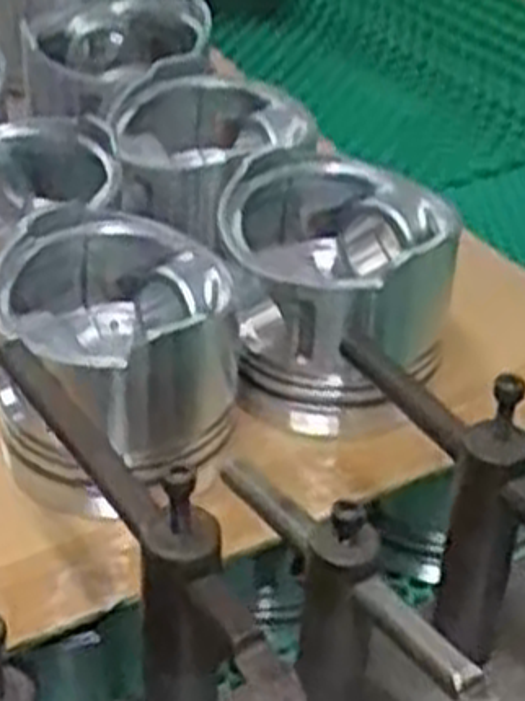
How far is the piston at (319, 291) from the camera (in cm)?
61.5
